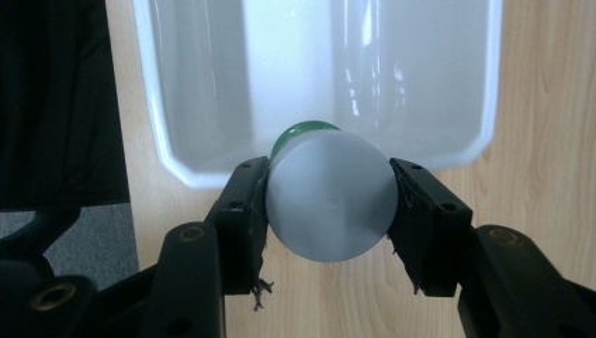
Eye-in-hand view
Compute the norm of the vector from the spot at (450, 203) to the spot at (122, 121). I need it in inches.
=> 10.4 inches
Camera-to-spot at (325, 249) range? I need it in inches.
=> 3.6 inches
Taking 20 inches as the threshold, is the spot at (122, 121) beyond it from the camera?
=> no
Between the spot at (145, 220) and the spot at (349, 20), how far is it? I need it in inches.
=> 10.0 inches
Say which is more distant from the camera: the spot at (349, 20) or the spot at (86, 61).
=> the spot at (86, 61)
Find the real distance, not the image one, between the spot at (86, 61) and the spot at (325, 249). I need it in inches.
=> 14.4 inches
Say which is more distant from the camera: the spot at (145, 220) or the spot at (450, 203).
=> the spot at (145, 220)
